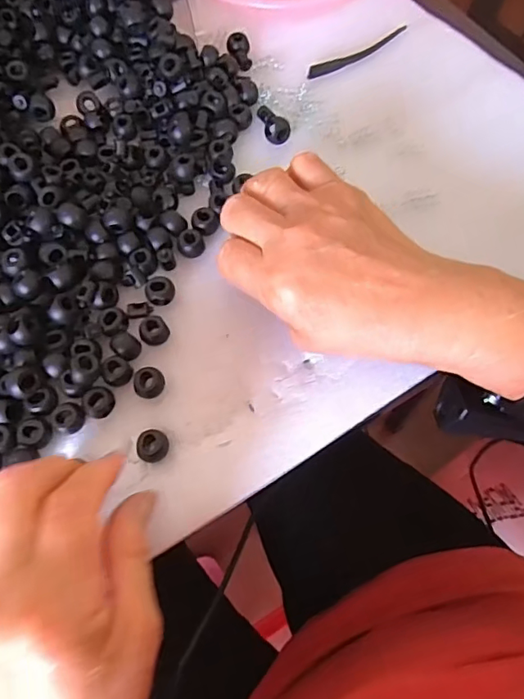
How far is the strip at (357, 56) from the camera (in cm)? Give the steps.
Edge pixels: (307, 73), (406, 29)
Actual size ≈ 8.1 cm
Size in pixels = √((406 − 307)² + (73 − 29)²) = 108 px
Focal length ≈ 520 px
Distance from the camera = focal length × actual size ÷ size in pixels = 520 × 8.1 ÷ 108 = 39.0 cm
